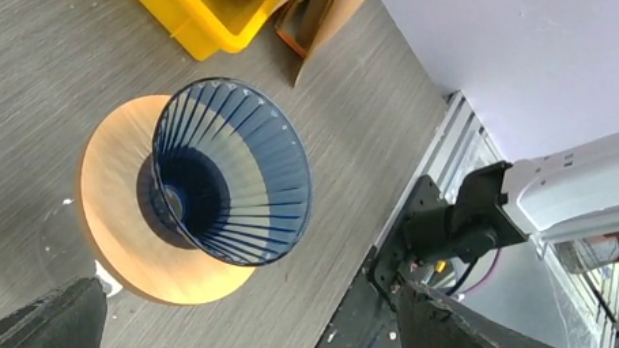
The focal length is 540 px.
Operator: how far do the fingers have to go forward to get to the yellow tray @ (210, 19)
Report lengths in centimetres. Tell me briefly.
Robot: About 34.2 centimetres, forward only.
Operator: side-to-side offset of the yellow tray from fingertips
Report lengths in centimetres. Answer in a sentence.
Robot: That's 3.7 centimetres left.
